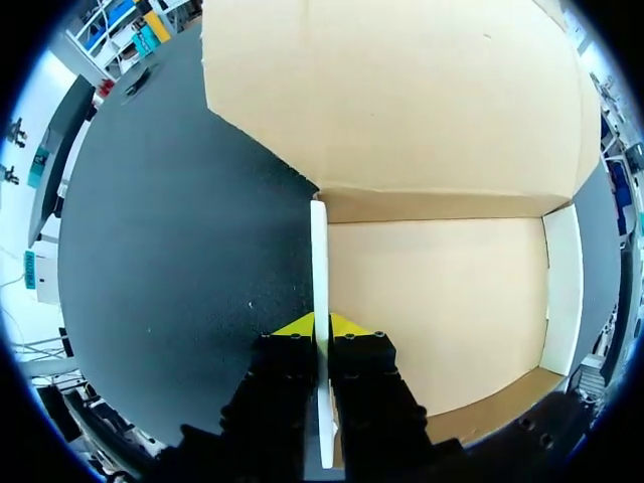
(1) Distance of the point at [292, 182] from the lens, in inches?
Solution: 4.8 in
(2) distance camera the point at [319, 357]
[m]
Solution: 0.084 m
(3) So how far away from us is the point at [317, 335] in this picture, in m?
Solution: 0.088 m
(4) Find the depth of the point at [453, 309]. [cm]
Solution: 10.0 cm
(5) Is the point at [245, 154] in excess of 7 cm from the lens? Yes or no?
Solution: Yes
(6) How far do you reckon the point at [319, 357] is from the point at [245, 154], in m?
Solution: 0.129 m
